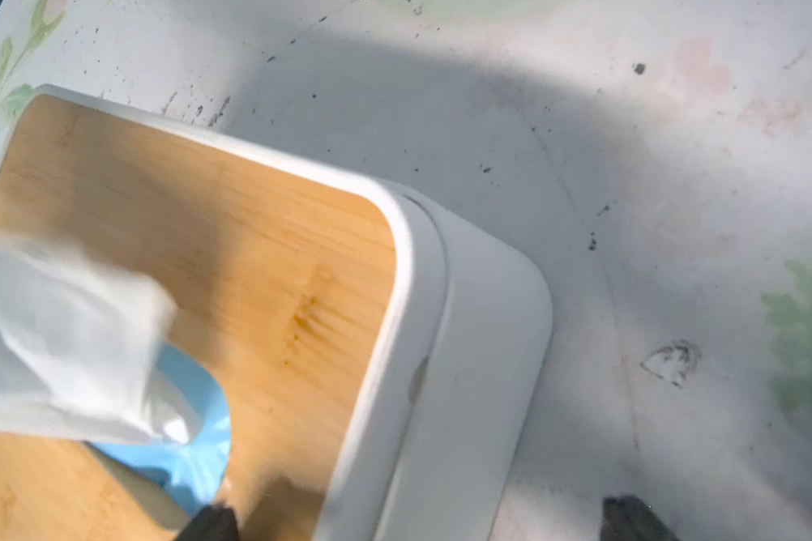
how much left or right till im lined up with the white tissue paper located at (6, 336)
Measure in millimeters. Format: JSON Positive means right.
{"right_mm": -77}
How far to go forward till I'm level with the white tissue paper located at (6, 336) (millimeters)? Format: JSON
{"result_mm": 20}
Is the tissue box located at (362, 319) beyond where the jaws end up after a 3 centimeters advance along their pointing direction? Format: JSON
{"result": false}
